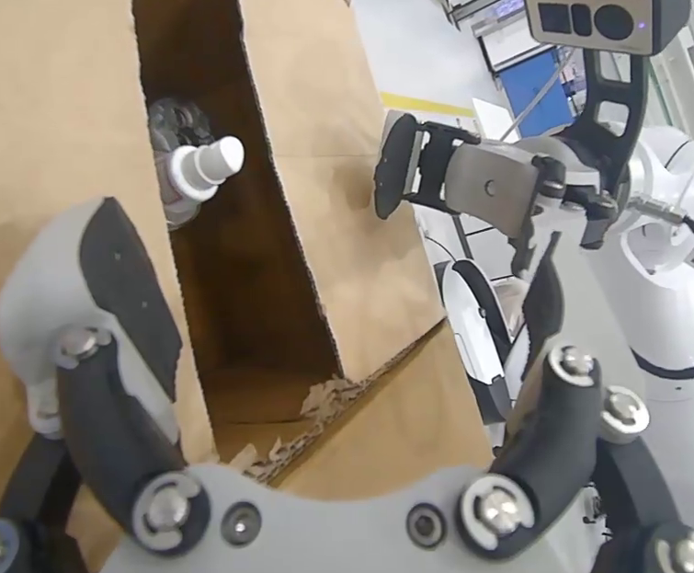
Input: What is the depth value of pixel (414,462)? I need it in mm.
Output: about 220 millimetres
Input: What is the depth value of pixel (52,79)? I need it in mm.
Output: about 105 millimetres
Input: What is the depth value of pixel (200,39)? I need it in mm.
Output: about 252 millimetres
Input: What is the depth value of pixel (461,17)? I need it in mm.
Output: about 4769 millimetres
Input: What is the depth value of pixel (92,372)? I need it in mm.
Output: about 76 millimetres
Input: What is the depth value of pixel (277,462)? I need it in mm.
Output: about 152 millimetres
